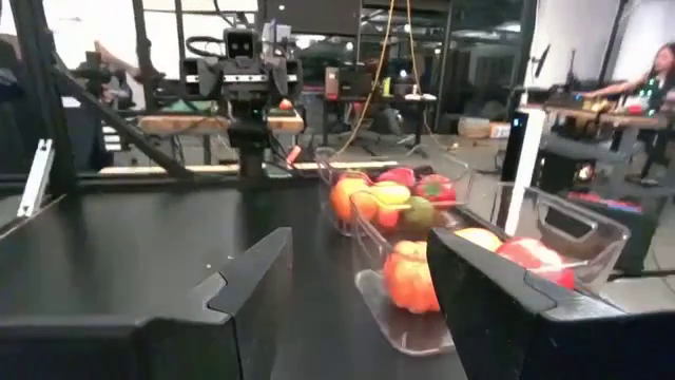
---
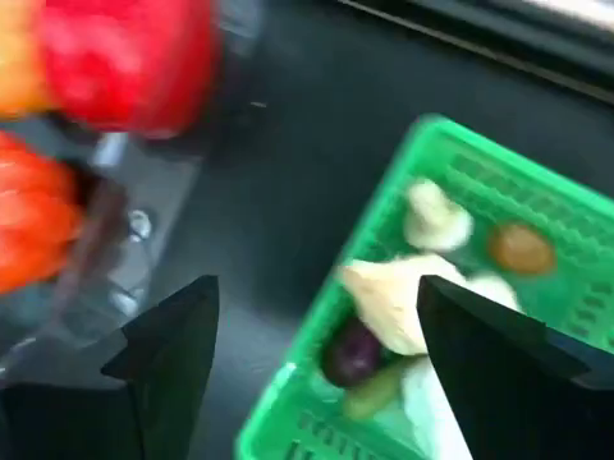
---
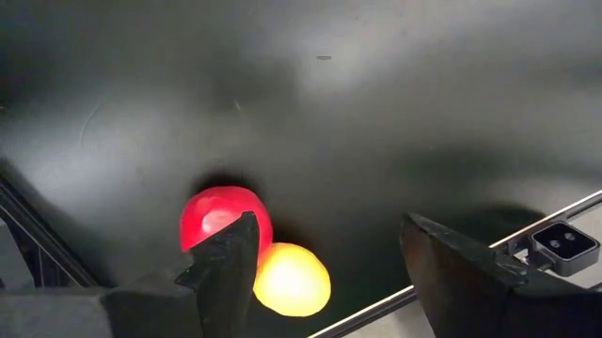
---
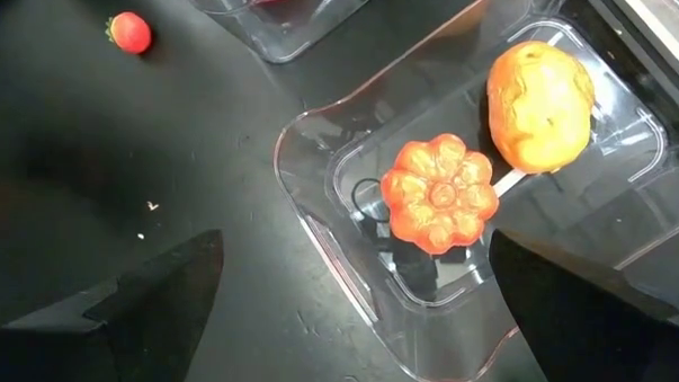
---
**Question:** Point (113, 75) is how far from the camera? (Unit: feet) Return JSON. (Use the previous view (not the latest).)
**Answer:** {"answer_ft": 0.7}

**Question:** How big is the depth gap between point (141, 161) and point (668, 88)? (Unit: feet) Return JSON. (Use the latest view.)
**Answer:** {"answer_ft": 0.3}

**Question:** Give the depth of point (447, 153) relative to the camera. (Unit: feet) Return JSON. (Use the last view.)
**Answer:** {"answer_ft": 0.8}

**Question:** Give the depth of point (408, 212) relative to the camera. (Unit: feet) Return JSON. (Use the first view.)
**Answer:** {"answer_ft": 1.9}

